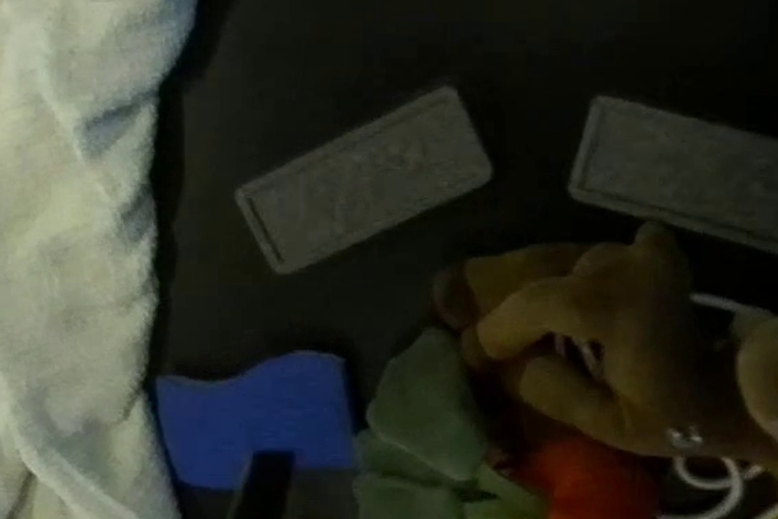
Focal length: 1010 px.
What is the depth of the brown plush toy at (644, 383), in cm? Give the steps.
True size ≈ 8.3 cm
Endpoints: (616, 446), (691, 285)
Size in the image = √((691 − 616)² + (446 − 285)²) = 178 px
Distance from the camera = focal length × true size ÷ size in the image = 1010 × 8.3 ÷ 178 = 47.1 cm
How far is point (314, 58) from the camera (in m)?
0.49
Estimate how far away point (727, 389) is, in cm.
46.5
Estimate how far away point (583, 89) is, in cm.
46.9
